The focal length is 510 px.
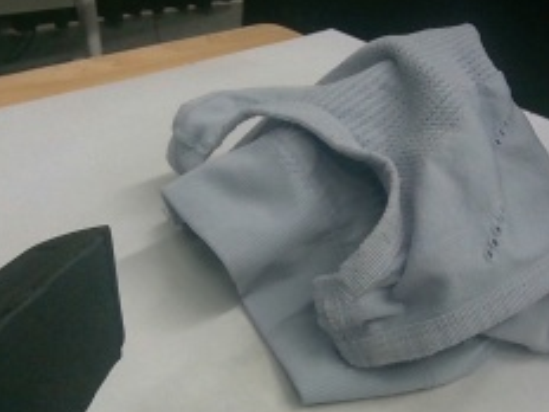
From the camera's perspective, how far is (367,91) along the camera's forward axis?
0.239m

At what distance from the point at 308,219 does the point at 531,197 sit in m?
0.094

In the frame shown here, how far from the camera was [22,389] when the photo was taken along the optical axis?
0.220 ft

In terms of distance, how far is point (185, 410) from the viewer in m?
0.206

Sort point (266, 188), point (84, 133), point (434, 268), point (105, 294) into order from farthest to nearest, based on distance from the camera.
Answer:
1. point (84, 133)
2. point (266, 188)
3. point (434, 268)
4. point (105, 294)

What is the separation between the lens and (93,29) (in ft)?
5.602

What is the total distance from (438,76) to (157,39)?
214.6 cm

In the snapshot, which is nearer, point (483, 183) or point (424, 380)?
point (483, 183)

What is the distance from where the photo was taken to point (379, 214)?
233 millimetres

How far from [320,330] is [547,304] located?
10.4cm

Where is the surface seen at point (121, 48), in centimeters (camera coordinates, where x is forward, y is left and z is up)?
(209.2, 58.9, 61.3)

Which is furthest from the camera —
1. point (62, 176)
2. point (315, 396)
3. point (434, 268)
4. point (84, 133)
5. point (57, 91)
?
point (57, 91)

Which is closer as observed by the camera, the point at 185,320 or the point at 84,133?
the point at 185,320

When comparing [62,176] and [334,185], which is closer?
[334,185]

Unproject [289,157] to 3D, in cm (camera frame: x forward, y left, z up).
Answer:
(23.4, -0.8, 2.2)

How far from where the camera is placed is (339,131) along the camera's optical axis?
22.8cm

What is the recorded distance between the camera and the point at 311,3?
1.277m

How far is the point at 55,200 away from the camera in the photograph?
307 millimetres

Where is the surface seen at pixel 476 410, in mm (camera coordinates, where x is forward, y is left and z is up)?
(214, -89, -90)

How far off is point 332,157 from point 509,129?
0.262ft

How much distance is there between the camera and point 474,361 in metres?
0.234

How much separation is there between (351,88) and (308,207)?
6.0cm

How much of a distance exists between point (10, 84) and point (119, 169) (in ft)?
0.643
